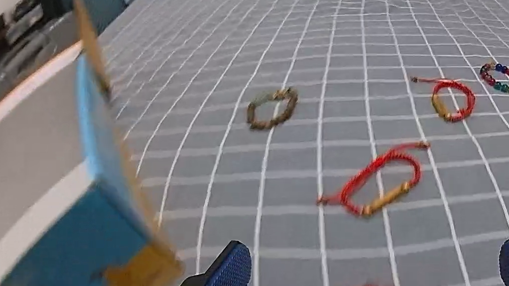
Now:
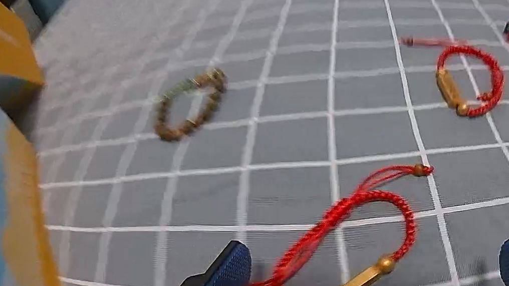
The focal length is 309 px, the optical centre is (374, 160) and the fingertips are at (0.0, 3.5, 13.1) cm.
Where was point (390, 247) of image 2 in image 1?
[407, 179]
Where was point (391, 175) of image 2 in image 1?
[406, 148]
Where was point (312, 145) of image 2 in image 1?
[359, 133]
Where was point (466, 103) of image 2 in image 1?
[450, 114]
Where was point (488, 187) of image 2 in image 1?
[462, 156]
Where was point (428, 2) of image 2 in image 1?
[427, 52]
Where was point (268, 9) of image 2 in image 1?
[315, 52]
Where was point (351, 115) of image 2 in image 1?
[381, 120]
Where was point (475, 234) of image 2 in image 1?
[455, 179]
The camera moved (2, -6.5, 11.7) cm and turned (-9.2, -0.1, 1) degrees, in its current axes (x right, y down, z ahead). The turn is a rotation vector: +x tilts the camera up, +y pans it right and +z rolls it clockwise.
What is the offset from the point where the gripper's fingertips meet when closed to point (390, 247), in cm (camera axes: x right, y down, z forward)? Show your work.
Match in image 1: (407, 179)
Lens distortion: small
Without the rotation = (407, 179) rotated by (9.2, 0.1, -1) degrees = (408, 129)
Parallax in y = 129 - 247 = -118 px
Pixels from centre = 129 - 160 = -31 px
Depth = (focal length * move down - pixels from centre * move ahead) / parallax = (309 * (-6.5) - (-31) * 11.7) / (-118) = (-2008.5 - (-362.7)) / (-118) = -1645.8 / (-118) = 13.9 cm
Right of the camera = (x - centre x) * depth / focal length = (390 - 374) * 13.9 / 309 = 0.7 cm
Down from the camera = (y - centre y) * depth / focal length = (247 - 160) * 13.9 / 309 = 3.9 cm
Offset = (right, down, depth) - fingertips = (0.7, 3.9, 13.9) - (0.0, 3.5, 13.1) = (0.7, 0.4, 0.8) cm
Between the fingers? maybe
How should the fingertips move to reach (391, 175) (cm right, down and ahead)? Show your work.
Match in image 1: (406, 148)
Lens distortion: small
Without the rotation = (406, 148) rotated by (9.2, 0.1, -1) degrees = (407, 97)
Parallax in y = 97 - 175 = -78 px
Pixels from centre = 97 - 160 = -63 px
Depth = (focal length * move down - pixels from centre * move ahead) / parallax = (309 * (-6.5) - (-63) * 11.7) / (-78) = (-2008.5 - (-737.1)) / (-78) = -1271.4 / (-78) = 16.3 cm
Right of the camera = (x - centre x) * depth / focal length = (391 - 374) * 16.3 / 309 = 0.9 cm
Down from the camera = (y - centre y) * depth / focal length = (175 - 160) * 16.3 / 309 = 0.8 cm
Offset = (right, down, depth) - fingertips = (0.9, 0.8, 16.3) - (0.0, 3.5, 13.1) = (0.9, -2.7, 3.2) cm
Between the fingers? no
